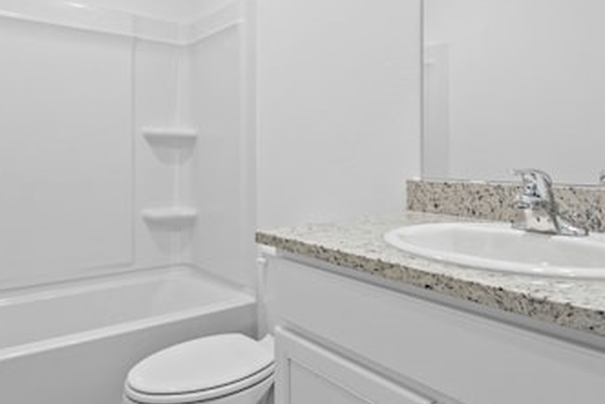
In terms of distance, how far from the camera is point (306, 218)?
197 centimetres

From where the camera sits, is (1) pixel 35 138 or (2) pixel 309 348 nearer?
(2) pixel 309 348

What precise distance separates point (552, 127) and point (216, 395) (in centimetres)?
122

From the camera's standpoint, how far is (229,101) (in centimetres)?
240

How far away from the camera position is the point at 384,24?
1.57 m

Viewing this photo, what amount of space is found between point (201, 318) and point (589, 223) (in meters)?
1.54

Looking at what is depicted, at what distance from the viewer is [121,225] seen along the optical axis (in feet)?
8.54

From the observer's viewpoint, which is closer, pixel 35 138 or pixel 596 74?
pixel 596 74

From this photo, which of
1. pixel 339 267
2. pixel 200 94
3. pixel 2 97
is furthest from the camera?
pixel 200 94

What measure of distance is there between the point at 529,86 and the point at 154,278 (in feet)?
7.05

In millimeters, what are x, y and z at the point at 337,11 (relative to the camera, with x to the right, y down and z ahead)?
(131, -717, 1737)

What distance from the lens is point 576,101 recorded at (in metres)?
1.14

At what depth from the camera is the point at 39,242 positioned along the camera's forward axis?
2.37m

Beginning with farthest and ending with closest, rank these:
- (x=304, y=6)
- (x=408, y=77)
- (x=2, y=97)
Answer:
(x=2, y=97) → (x=304, y=6) → (x=408, y=77)

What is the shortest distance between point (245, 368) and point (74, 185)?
1.42 metres

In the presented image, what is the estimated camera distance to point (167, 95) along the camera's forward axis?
8.94 feet

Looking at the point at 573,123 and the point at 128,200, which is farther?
the point at 128,200

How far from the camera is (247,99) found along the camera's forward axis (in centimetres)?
225

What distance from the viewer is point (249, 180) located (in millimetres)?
2288

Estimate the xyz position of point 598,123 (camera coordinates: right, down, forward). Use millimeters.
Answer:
(700, -189, 1102)

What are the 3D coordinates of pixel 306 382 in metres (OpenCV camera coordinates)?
(0.01, 0.39, 1.08)

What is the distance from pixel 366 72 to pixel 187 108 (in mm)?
1456

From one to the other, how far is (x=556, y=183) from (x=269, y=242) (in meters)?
0.73
